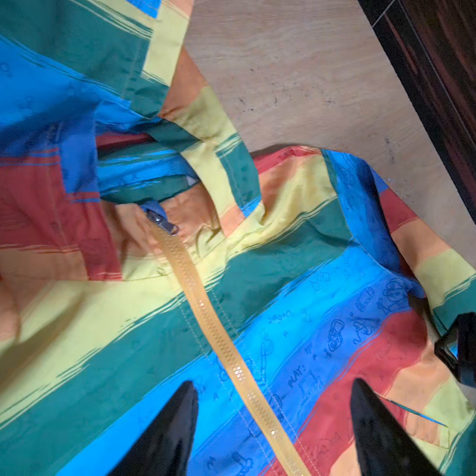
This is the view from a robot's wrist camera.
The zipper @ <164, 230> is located 0.171 m from the end effector's fingertips.
